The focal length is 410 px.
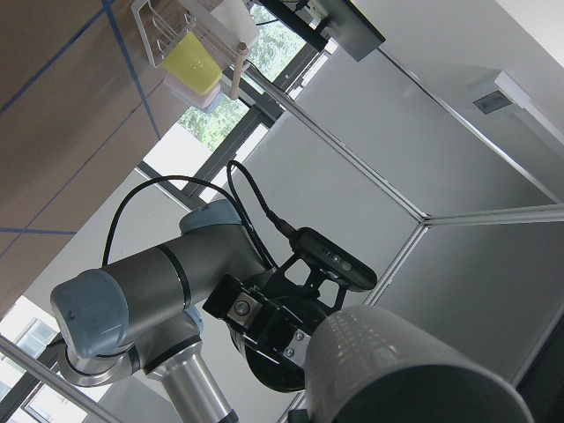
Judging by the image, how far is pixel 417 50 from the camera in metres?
2.745

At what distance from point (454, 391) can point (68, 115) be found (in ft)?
2.386

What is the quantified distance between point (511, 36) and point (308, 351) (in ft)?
8.300

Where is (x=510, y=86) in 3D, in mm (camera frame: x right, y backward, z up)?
(1345, -2409, 750)

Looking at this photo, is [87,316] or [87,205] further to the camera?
[87,205]

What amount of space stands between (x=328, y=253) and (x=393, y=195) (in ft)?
3.808

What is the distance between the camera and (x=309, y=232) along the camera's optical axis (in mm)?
393

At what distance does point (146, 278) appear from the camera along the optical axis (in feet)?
1.380

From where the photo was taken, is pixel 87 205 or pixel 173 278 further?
pixel 87 205

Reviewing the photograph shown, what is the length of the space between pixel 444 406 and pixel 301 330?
0.559 feet

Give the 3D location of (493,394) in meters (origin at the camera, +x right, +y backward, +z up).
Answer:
(0.085, -0.163, -0.072)

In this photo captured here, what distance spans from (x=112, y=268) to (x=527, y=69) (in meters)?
2.563

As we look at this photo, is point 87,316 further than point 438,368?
Yes

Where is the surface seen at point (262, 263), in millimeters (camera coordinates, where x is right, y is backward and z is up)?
(-24, -490, -60)

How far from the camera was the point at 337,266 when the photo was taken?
1.288ft

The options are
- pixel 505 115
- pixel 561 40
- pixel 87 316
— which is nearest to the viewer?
pixel 87 316

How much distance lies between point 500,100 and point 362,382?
281.5cm

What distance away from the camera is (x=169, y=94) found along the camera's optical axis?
1.103m

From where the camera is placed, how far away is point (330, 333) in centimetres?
18.0

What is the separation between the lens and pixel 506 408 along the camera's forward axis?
16.5 cm

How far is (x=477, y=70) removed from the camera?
2.540 metres

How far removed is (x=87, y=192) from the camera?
108.7 centimetres

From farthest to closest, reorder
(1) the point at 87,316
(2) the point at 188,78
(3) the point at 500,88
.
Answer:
(3) the point at 500,88
(2) the point at 188,78
(1) the point at 87,316
